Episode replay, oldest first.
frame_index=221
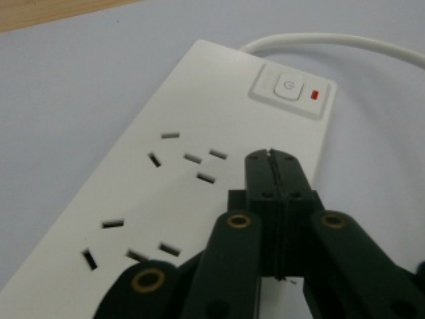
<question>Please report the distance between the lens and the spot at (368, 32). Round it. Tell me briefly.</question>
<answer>22 cm or so.</answer>
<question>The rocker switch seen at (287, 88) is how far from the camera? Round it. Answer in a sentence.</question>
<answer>I'd say 14 cm.</answer>
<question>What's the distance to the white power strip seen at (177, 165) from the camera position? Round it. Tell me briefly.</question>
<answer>Looks like 12 cm.</answer>
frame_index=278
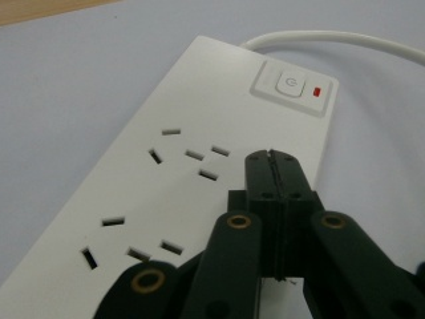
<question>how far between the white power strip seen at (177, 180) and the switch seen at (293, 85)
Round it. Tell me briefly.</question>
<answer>~8 cm</answer>
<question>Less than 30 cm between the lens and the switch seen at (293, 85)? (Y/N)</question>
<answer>Y</answer>
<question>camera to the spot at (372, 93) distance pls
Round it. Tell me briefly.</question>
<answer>18 cm from the camera.</answer>
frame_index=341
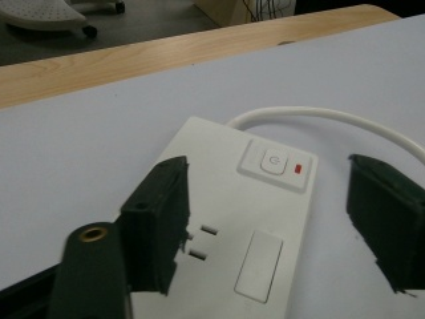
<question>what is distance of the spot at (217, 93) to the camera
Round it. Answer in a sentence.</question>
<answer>It's about 24 cm away.</answer>
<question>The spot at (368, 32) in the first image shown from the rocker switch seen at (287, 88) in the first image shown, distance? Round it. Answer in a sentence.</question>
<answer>That's roughly 13 cm.</answer>
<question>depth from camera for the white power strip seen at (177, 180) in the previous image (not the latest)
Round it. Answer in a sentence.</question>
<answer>The depth is 11 cm.</answer>
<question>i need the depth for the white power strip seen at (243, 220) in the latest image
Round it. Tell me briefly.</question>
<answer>14 cm or so.</answer>
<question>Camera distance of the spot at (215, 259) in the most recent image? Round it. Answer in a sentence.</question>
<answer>It's roughly 12 cm from the lens.</answer>
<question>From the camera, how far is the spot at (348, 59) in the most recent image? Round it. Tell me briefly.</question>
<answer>Roughly 29 cm.</answer>
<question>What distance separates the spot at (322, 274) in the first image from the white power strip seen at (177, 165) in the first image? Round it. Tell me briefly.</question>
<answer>Roughly 7 cm.</answer>
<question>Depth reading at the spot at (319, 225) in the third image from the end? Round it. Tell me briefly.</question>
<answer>Depth: 7 cm.</answer>
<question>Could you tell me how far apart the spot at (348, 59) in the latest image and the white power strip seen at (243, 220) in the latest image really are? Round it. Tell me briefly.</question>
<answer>Somewhere around 24 cm.</answer>
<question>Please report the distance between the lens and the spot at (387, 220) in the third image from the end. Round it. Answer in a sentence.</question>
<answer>It's about 13 cm away.</answer>
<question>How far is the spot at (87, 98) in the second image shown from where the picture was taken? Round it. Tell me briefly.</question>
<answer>Approximately 17 cm.</answer>
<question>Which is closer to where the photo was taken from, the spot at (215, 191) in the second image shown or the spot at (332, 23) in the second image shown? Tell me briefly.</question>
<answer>The spot at (215, 191) in the second image shown.</answer>
